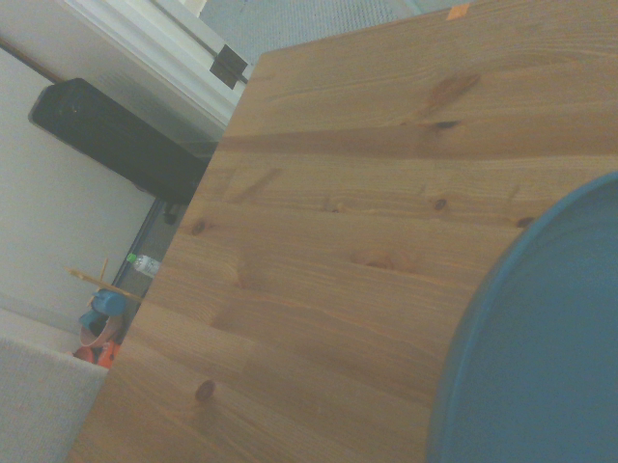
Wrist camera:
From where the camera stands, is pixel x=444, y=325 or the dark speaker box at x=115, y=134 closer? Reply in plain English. Going with pixel x=444, y=325.
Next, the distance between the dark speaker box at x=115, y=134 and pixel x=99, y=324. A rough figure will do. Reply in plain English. Looks like 78 centimeters.
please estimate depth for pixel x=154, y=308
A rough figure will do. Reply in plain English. 70 centimeters.
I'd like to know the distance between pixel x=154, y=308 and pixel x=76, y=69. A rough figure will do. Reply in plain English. It comes to 177 centimeters.
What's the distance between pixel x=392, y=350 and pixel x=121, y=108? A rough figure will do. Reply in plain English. ~195 centimeters
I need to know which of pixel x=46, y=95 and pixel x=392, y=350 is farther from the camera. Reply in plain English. Probably pixel x=46, y=95.
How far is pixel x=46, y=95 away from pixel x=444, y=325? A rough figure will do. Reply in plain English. About 212 centimeters.
